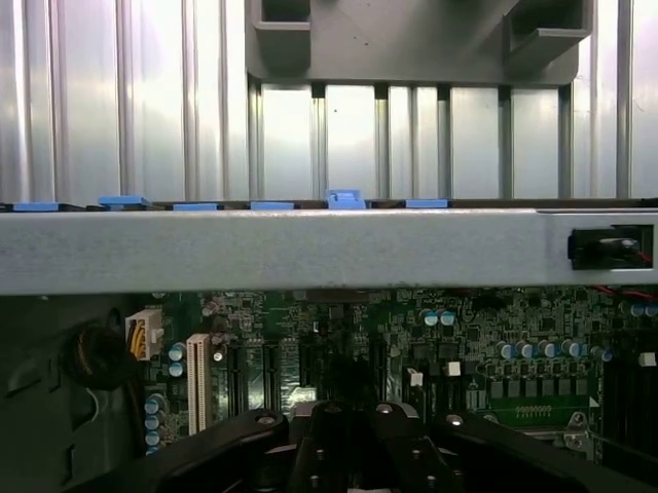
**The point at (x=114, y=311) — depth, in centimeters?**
21.6 cm

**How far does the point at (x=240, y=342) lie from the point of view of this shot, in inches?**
9.2 in

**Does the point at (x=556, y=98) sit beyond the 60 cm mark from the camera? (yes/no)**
No

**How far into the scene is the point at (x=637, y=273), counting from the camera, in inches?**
3.5 in

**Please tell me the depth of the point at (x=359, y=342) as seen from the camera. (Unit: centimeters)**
23.5 cm

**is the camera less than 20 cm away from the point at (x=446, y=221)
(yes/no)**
Yes

